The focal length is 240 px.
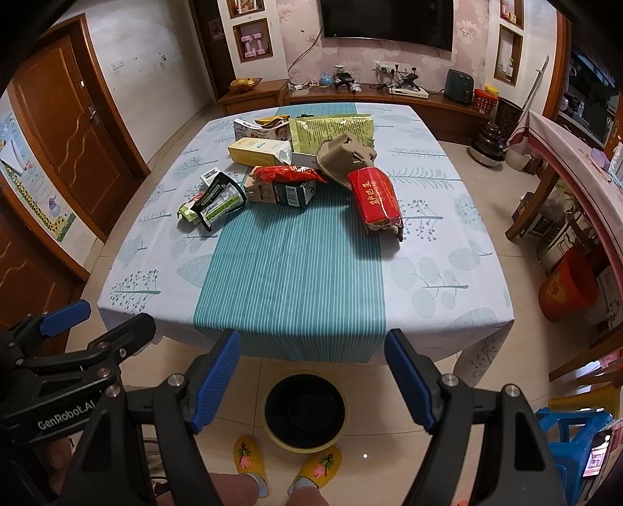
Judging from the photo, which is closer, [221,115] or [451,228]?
[451,228]

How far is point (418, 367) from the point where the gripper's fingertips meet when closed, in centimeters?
6.1

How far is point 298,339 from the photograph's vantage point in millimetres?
245

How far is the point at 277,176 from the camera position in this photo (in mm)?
279

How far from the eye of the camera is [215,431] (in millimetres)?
681

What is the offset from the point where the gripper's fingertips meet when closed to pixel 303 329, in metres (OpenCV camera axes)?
(-0.010, 0.027, 0.108)

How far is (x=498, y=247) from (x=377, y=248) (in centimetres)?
111.6

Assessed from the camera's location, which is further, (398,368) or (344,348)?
(344,348)

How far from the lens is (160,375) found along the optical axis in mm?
795

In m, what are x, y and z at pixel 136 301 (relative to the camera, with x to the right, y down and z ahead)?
(-0.252, 0.048, 0.272)

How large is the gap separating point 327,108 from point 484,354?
2.129 ft

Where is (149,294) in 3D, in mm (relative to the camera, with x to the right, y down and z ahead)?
(-227, 38, 276)

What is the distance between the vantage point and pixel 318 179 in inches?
11.87

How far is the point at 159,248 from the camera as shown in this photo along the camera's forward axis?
0.320m

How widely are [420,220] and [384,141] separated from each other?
224mm

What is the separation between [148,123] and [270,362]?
244.6cm

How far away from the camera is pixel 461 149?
1456 millimetres

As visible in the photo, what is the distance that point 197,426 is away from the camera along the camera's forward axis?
0.063 metres

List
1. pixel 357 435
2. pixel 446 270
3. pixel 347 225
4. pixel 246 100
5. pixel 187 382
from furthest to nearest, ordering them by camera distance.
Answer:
pixel 246 100 → pixel 357 435 → pixel 347 225 → pixel 446 270 → pixel 187 382

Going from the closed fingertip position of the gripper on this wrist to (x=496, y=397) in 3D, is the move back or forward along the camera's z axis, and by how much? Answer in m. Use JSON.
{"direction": "back", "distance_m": 0.064}

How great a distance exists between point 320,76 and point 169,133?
1.711 metres

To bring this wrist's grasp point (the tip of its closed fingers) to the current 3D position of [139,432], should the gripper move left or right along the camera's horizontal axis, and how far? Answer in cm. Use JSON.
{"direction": "left", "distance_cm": 7.1}

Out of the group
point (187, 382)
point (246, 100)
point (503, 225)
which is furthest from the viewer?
point (246, 100)

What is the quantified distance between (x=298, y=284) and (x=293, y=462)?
737 millimetres

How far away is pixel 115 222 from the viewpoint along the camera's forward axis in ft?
4.708

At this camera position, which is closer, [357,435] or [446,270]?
[446,270]

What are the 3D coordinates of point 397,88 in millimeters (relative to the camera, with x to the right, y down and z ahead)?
(626, -1312, 1295)
